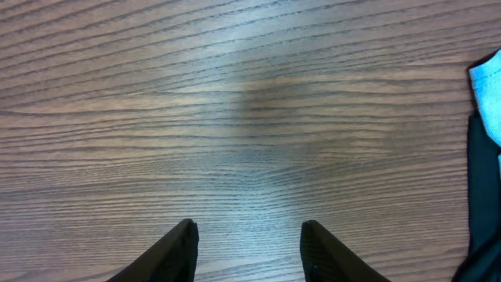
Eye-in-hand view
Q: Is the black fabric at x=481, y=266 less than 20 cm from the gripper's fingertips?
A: No
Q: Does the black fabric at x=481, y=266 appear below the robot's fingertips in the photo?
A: Yes
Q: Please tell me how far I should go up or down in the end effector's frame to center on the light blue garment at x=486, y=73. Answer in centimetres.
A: 4 cm up
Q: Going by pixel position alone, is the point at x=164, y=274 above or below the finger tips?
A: Below
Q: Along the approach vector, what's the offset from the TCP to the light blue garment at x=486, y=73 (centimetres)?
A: 10 cm
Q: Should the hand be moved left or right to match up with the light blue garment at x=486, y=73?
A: Right
